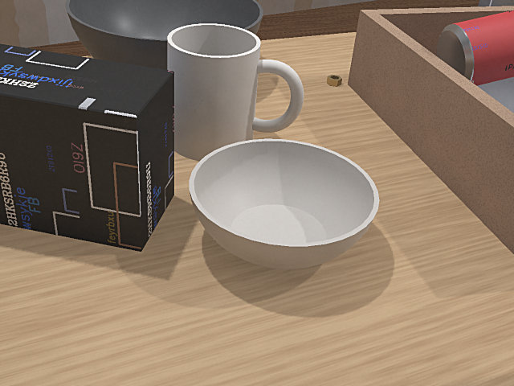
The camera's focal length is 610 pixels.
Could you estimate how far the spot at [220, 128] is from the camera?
about 0.456 m
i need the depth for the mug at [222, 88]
about 0.438 m
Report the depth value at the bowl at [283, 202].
about 0.425 m
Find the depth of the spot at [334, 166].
about 0.416 m
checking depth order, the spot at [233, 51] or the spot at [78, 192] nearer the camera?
the spot at [78, 192]
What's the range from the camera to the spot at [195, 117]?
about 0.452 m
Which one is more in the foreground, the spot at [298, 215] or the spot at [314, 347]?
the spot at [314, 347]
